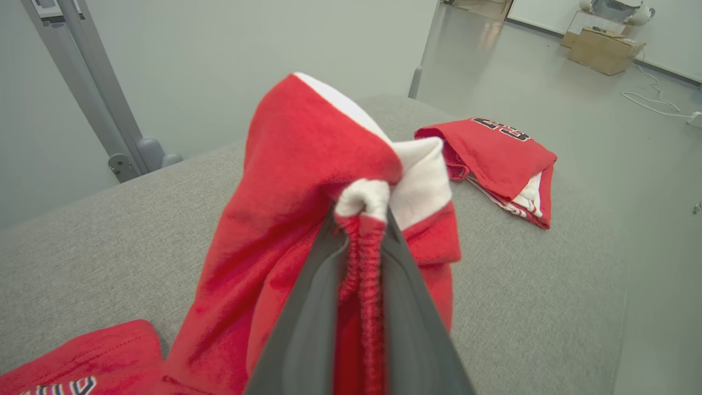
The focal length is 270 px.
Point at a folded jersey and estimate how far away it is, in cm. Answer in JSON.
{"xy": [493, 153], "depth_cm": 36.5}
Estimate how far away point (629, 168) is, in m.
1.29
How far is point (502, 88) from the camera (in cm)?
186.6
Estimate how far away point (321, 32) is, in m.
0.70
